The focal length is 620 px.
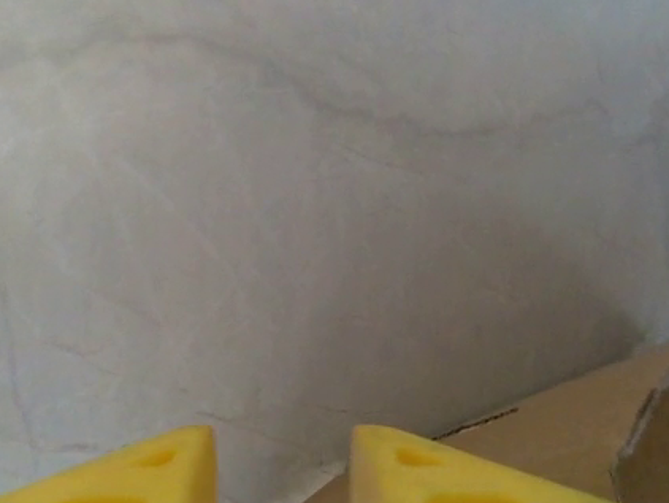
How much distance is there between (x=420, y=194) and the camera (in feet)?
0.777

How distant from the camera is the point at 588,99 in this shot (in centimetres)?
30.0

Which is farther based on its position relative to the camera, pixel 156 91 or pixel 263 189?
pixel 263 189

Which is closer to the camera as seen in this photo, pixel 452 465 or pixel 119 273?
pixel 452 465

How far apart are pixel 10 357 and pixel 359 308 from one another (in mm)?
117

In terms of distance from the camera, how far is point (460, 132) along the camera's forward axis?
246mm

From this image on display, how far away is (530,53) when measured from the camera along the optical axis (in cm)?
26.6

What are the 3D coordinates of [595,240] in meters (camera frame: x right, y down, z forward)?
(0.129, -0.006, 0.322)

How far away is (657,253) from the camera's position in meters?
0.367

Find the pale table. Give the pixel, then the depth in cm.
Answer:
(257, 78), 18.4 cm

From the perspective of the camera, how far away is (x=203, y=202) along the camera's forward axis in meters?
0.179

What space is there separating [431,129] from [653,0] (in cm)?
17.5

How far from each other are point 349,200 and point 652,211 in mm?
220

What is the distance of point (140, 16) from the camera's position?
0.158 m

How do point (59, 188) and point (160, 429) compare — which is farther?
point (160, 429)

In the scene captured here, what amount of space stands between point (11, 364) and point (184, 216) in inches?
2.35

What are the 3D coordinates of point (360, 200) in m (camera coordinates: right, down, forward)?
(0.009, -0.018, 0.218)

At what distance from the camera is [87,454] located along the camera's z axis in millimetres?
169
